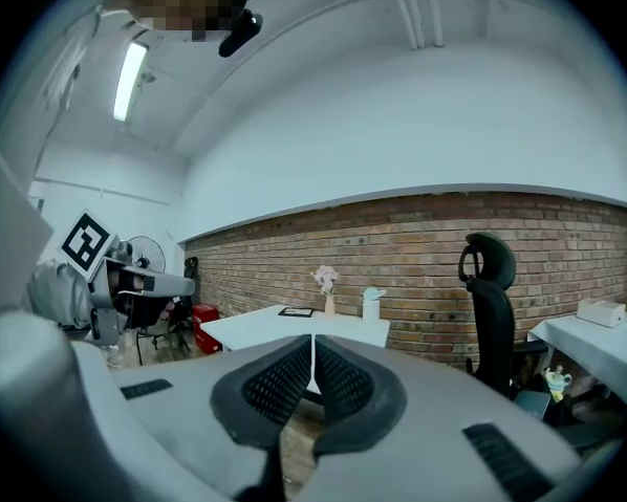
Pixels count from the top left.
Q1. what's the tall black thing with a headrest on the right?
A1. an office chair

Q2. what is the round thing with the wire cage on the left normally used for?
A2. it's used to blow air around and keep people cool.

Q3. Identify the one closer to the camera: the point at x=334, y=156 or the point at x=301, y=390.
A3. point at x=301, y=390

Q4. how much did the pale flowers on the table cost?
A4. i can't tell their price from a photo.

Q5. What's the z-distance of the point at x=317, y=146 from the camera, in meters? Number only.
A5. 0.934

Q6. Check: the point at x=379, y=330 nearer than 1 metre to camera? (yes/no)
A6. Yes

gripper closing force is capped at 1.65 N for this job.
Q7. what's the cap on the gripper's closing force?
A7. it's capped at 1.65 N.

